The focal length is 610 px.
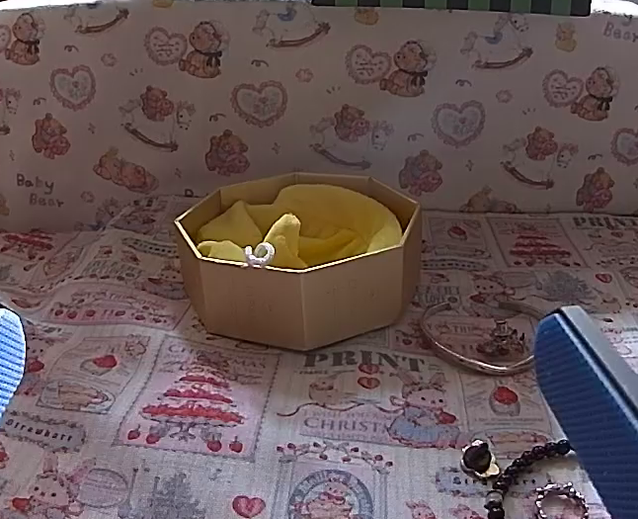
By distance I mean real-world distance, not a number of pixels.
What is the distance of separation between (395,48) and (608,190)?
0.634 ft

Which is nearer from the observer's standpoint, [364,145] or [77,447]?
[77,447]

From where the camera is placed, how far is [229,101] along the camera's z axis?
38.9 centimetres

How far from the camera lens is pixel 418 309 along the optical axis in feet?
1.02

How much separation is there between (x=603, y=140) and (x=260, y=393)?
29.8cm

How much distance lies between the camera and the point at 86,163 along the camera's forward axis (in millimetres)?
417

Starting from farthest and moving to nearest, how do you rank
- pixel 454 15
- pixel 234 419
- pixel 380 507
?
pixel 454 15 > pixel 234 419 > pixel 380 507

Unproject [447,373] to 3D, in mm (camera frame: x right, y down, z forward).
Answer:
(58, 52, 267)

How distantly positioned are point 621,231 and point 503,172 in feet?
0.32

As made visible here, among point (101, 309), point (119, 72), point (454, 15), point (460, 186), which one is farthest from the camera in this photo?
point (460, 186)

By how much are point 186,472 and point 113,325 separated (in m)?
0.10

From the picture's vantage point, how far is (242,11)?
35.8 centimetres

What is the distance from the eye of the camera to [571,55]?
14.20 inches

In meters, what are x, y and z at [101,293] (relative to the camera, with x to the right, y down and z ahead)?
(-0.115, 0.021, 0.309)

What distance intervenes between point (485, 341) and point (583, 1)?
212 mm

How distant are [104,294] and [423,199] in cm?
22.6

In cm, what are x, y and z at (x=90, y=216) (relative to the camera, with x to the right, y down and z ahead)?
(-17.4, -2.8, 43.9)

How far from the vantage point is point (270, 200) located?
36.7 cm

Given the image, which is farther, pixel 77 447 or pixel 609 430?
pixel 77 447

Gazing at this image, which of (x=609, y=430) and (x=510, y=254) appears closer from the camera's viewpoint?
(x=609, y=430)

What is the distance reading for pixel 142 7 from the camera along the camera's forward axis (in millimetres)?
359

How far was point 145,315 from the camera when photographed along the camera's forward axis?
29.6 centimetres

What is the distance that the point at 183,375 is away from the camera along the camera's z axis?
0.25 meters
